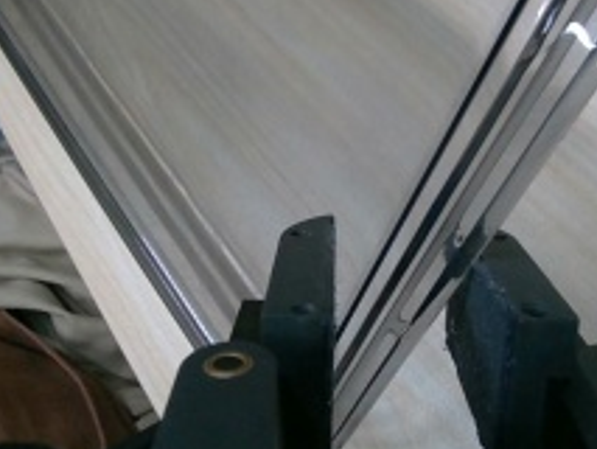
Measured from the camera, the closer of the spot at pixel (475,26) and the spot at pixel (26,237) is the spot at pixel (475,26).
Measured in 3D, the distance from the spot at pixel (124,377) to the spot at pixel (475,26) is 184 millimeters.
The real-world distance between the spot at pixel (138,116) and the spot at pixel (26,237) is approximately 86 millimeters.
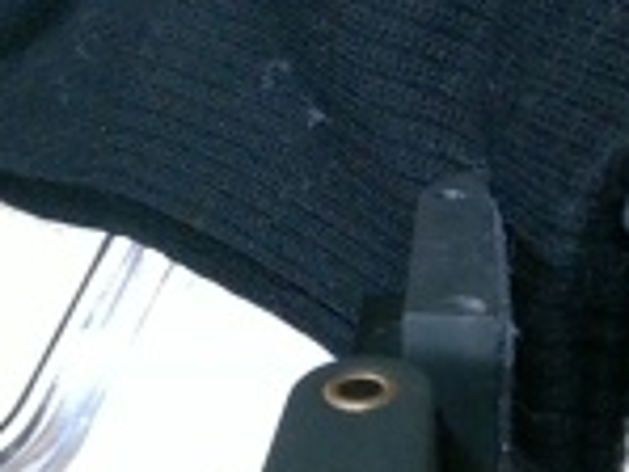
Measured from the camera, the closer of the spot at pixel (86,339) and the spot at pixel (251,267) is the spot at pixel (251,267).
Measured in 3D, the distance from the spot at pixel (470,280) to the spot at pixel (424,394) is 12 millimeters.
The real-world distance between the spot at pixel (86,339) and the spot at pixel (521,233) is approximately 96 millimeters.
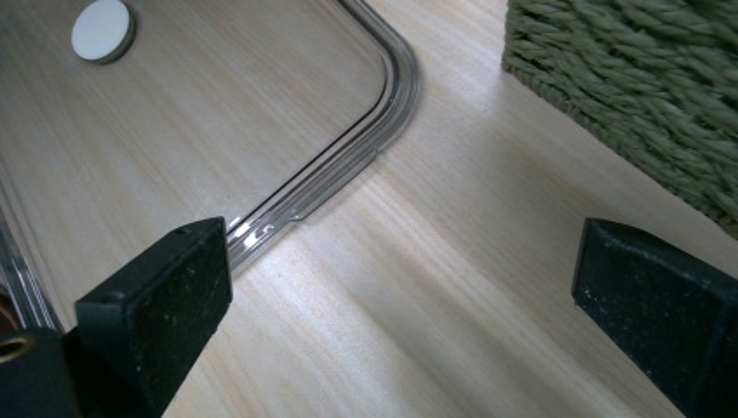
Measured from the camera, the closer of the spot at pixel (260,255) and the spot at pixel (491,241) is the spot at pixel (491,241).
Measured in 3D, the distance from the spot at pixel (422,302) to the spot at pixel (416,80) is 85 millimeters.
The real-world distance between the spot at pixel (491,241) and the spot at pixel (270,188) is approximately 89 millimeters.
